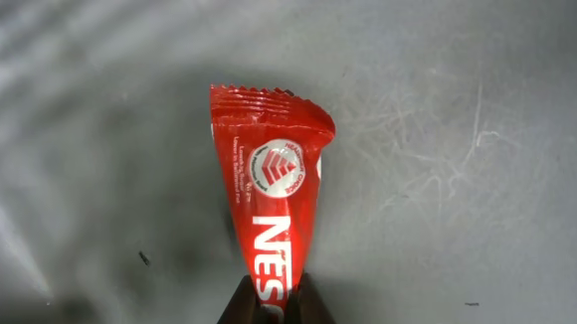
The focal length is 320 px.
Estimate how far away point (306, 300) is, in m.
0.076
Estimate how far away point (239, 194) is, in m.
0.080
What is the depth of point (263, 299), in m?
0.082
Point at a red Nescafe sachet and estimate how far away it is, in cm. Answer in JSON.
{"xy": [276, 189], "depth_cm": 7.9}
